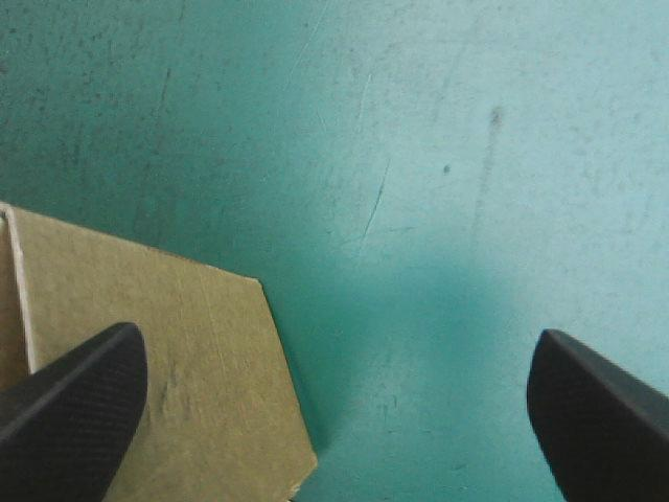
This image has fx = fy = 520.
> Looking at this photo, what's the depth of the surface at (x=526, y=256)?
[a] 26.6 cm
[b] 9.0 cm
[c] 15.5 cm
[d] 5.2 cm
a
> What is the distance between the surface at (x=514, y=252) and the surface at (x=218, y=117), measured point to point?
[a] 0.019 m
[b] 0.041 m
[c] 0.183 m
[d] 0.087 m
c
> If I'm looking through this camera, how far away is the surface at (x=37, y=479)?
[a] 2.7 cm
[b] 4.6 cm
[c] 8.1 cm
c
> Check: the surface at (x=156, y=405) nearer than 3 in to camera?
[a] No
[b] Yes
a
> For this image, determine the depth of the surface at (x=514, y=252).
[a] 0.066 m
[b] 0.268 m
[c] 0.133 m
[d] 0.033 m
b
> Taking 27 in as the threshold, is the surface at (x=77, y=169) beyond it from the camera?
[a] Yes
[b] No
b
